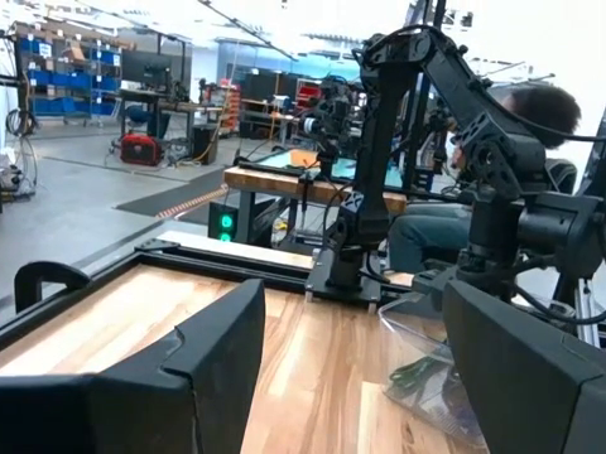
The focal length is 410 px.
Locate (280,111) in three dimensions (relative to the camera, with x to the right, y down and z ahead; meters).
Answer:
(-0.282, -1.514, 5.403)

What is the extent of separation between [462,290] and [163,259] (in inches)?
28.13

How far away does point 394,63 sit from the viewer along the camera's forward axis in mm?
588

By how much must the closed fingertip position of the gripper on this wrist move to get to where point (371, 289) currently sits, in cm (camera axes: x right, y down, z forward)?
(10.0, 8.6, 57.8)

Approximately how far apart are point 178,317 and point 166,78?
554.5 centimetres

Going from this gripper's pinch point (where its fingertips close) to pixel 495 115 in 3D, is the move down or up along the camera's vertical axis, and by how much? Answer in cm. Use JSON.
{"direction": "up", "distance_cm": 15.0}

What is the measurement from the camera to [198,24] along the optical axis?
5.40 meters

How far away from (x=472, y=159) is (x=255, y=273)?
41.9 centimetres

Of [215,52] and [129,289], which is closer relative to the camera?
[129,289]

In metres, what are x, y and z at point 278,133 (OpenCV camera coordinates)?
(-0.320, -1.256, 5.509)

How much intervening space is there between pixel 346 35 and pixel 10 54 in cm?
349.2

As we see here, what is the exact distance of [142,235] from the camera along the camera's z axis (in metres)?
3.12

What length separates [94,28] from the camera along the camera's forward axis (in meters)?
5.61

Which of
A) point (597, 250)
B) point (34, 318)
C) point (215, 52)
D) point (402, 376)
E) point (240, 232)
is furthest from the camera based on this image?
point (215, 52)

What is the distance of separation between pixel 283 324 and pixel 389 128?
1.105ft

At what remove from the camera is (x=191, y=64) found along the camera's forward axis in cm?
558.1

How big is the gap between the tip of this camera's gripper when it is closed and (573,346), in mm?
51

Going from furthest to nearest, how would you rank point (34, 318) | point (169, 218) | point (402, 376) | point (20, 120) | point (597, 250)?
point (20, 120) > point (169, 218) > point (34, 318) > point (402, 376) > point (597, 250)

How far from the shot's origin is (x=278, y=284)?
71.6 cm

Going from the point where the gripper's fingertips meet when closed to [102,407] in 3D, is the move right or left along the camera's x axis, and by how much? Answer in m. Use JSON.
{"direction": "left", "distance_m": 0.036}

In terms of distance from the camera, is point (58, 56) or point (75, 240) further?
point (58, 56)

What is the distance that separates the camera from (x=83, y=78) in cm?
572.1

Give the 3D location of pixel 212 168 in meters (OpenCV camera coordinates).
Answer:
(-1.193, -0.781, 5.538)

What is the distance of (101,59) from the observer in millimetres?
5704

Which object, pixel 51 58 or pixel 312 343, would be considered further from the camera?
pixel 51 58

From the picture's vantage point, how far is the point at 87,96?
579.4 centimetres

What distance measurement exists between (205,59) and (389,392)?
19.030ft
